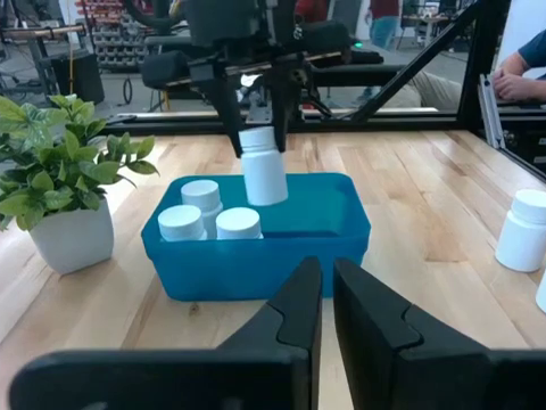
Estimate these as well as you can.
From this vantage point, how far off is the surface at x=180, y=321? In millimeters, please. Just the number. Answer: 312
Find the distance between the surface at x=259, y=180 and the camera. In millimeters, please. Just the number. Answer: 340
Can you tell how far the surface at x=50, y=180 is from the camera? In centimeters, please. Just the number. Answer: 30.5
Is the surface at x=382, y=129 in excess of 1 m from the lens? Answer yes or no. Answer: no
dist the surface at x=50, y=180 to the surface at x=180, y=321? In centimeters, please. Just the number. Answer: 15.5
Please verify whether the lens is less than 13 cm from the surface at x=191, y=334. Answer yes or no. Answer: no
